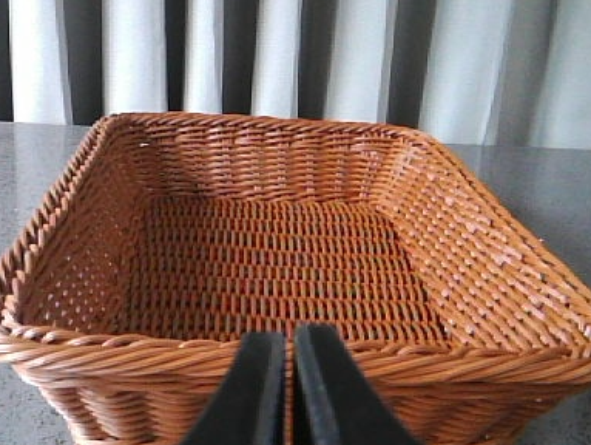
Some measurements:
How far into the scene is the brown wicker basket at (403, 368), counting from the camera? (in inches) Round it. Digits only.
10
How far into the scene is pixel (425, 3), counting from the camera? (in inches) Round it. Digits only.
31
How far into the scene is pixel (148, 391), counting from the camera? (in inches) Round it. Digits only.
10
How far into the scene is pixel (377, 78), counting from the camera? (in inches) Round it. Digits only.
31
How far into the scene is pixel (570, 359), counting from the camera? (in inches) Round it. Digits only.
11
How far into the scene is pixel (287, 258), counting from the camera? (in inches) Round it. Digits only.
18
